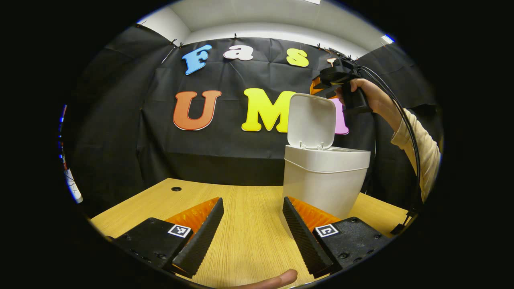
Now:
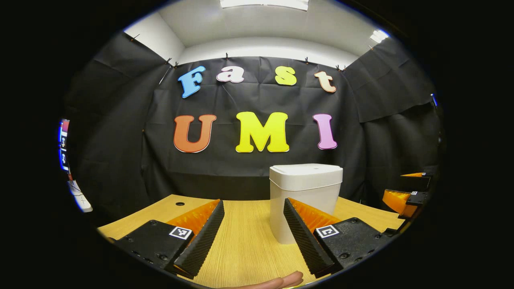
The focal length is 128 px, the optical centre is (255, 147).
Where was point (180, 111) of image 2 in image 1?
[182, 87]
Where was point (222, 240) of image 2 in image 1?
[224, 233]
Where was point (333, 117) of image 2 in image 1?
[346, 103]
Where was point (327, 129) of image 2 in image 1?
[339, 113]
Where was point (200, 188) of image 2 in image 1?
[200, 170]
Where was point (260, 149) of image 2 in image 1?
[268, 128]
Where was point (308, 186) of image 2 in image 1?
[340, 166]
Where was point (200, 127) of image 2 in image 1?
[203, 103]
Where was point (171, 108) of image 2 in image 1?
[172, 85]
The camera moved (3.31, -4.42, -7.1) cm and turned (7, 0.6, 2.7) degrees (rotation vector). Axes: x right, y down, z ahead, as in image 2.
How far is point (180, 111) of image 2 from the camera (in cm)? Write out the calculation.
Match in image 1: (182, 87)
Lens distortion: too large to triangulate
Depth by eye ~ 73.1 cm
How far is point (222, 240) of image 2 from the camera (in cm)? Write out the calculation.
Match in image 1: (224, 233)
Lens distortion: too large to triangulate
Depth by eye ~ 28.8 cm
